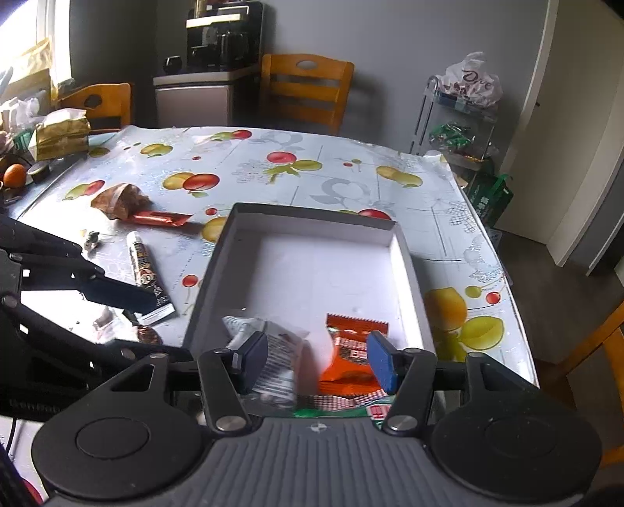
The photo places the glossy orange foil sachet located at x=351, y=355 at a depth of 220 mm.
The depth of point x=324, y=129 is 1300 mm.
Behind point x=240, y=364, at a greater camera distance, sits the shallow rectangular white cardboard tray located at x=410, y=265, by 195 mm.
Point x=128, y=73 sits 990 mm from the camera.
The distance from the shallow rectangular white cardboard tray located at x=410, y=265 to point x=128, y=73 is 1610 mm.
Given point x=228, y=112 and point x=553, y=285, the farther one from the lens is point x=553, y=285.
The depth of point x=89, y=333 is 221 mm.
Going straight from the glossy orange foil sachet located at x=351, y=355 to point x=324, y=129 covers 1307 mm.
